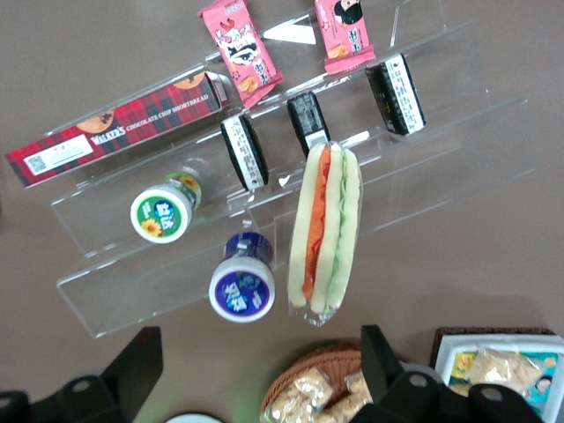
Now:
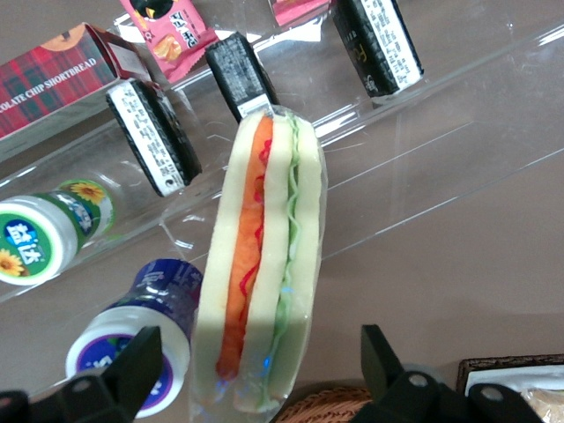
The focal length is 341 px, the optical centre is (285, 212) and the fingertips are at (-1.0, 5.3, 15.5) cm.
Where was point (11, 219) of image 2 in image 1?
[160, 200]
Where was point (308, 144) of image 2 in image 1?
[352, 167]
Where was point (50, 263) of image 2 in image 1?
[178, 229]
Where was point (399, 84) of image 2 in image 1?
[409, 130]
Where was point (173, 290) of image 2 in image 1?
[259, 251]
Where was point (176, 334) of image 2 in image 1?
[270, 274]
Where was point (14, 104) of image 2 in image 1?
[149, 121]
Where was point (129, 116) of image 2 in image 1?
[235, 138]
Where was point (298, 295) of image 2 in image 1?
[345, 256]
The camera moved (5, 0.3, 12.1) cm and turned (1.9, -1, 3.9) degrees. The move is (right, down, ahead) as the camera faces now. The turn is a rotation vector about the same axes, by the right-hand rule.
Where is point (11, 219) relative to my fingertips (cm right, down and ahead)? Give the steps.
Same point in image 1: (160, 200)
Lens distortion: small
With the camera's turn undone = (160, 200) rotated by (-1.9, 1, -3.9) degrees = (167, 220)
Shift in x = 167 − 11 = 156 px
Pixels from centre = 167 − 285 = -118 px
Depth = (focal length × move right − pixels from centre × move ahead) / shift = (341 × 5 − (-118) × 12.1) / 156 = (1705 − (-1427.8)) / 156 = 3132.8 / 156 = 20.1 cm
Right of the camera ≈ -16.4 cm
Down from the camera ≈ 0.5 cm
Offset = (right, down, depth) − fingertips = (-16.4, 0.5, 20.1) − (-1.0, 5.3, 15.5) = (-15.4, -4.8, 4.6) cm
Is that point where the fingertips would close? no
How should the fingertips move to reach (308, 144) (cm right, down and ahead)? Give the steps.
Same point in image 1: (352, 167)
Lens distortion: small
With the camera's turn undone = (352, 167) rotated by (-1.9, 1, -3.9) degrees = (355, 174)
Shift in x = 355 − 308 = 47 px
Pixels from centre = 355 − 285 = 70 px
Depth = (focal length × move right − pixels from centre × move ahead) / shift = (341 × 5 − 70 × 12.1) / 47 = (1705 − 847) / 47 = 858 / 47 = 18.3 cm
Right of the camera = (x − centre x) × depth / focal length = (308 − 285) × 18.3 / 341 = 1.2 cm
Down from the camera = (y − centre y) × depth / focal length = (144 − 212) × 18.3 / 341 = -3.6 cm
Offset = (right, down, depth) − fingertips = (1.2, -3.6, 18.3) − (-1.0, 5.3, 15.5) = (2.2, -8.9, 2.8) cm
Is that point where the fingertips would close? no
